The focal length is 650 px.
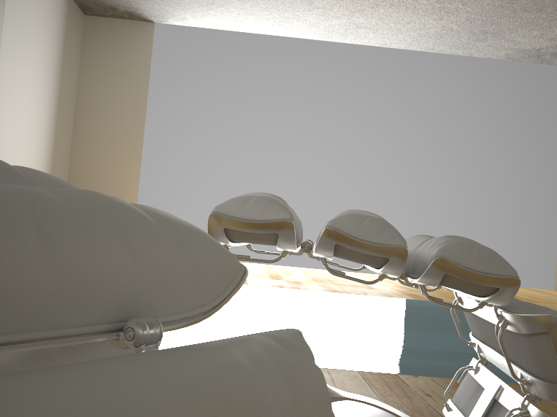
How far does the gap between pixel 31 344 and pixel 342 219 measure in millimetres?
600

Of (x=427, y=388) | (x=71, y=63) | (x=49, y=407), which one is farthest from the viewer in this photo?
(x=71, y=63)

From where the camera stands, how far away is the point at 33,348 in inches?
15.3

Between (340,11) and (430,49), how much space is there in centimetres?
141

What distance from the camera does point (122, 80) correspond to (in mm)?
6835

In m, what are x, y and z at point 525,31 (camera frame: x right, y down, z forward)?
(2.32, -1.66, 6.10)

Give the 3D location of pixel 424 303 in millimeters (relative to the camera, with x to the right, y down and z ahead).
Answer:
(921, 602, 4081)

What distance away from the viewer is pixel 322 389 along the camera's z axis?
1.55 ft

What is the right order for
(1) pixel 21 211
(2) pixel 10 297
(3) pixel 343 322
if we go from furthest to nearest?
(3) pixel 343 322
(1) pixel 21 211
(2) pixel 10 297

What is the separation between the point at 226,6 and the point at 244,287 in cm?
323

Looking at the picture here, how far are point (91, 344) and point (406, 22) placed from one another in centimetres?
551

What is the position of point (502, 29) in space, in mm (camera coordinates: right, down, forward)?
(2105, -1683, 6099)

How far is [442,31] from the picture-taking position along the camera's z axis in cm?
632

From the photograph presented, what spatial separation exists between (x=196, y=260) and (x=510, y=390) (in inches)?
31.1

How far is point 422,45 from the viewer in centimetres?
682

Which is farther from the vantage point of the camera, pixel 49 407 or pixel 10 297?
pixel 10 297

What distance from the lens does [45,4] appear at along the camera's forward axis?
558 cm

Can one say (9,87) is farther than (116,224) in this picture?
Yes

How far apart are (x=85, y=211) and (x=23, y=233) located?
0.06 metres

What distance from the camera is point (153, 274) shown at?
472 mm

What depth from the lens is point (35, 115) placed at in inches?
220

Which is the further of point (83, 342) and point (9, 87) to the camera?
point (9, 87)

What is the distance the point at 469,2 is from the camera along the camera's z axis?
18.1ft
